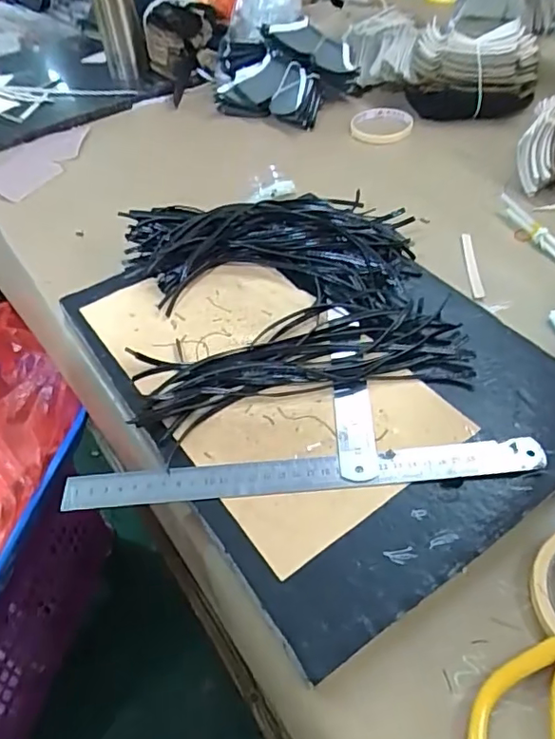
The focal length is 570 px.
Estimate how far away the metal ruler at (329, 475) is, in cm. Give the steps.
Opposite edges: (63, 496), (545, 454)
Physical size ≈ 33.0 cm
Size in pixels = √((545 - 63)² + (496 - 454)²) = 484 px
Distance = focal length · physical size / size in pixels = 570 · 33.0 / 484 = 38.9 cm
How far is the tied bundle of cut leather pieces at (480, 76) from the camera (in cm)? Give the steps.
Opposite edges: (409, 70), (538, 70)
Physical size ≈ 17.9 cm
Size in pixels = 538 - 409 = 129 px
Distance = focal length · physical size / size in pixels = 570 · 17.9 / 129 = 79.1 cm
